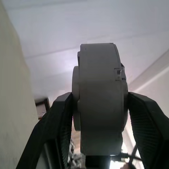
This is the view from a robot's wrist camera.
- depth at the point at (x=131, y=13) (centimetres): 85.6
- distant one of the point at (x=36, y=125), the point at (x=109, y=65): point at (x=109, y=65)
- lens-to-motor near (x=100, y=102) distance (centimetres): 8.9
- the point at (x=121, y=93) camera distance (centimetres): 9.0
